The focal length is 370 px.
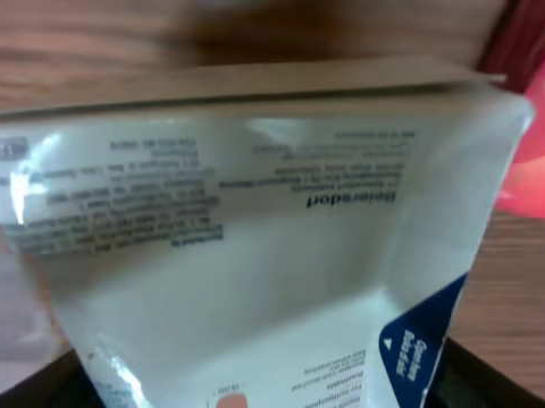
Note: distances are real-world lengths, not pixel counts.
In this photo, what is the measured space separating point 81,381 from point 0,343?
19.2 cm

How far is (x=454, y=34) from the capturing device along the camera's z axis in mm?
104

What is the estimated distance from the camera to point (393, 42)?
0.106 metres

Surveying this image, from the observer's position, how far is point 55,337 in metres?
0.199

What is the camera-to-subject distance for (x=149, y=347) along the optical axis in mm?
60

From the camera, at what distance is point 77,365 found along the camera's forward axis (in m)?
0.065

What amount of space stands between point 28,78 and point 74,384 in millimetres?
103

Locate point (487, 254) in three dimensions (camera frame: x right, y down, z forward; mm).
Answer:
(85, 20, 147)

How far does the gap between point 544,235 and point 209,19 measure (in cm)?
14.2

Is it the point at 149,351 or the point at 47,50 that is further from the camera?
the point at 47,50

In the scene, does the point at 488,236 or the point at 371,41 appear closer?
the point at 371,41

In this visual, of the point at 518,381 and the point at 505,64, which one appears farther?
the point at 518,381

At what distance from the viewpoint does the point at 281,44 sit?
0.108 metres

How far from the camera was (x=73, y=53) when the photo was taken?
0.114 meters

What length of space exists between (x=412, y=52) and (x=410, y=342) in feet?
0.268

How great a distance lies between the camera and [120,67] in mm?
115

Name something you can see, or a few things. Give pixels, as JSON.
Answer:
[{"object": "packet", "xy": [245, 227]}]

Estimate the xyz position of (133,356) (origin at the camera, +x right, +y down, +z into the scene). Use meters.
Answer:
(-0.023, 0.025, 0.060)
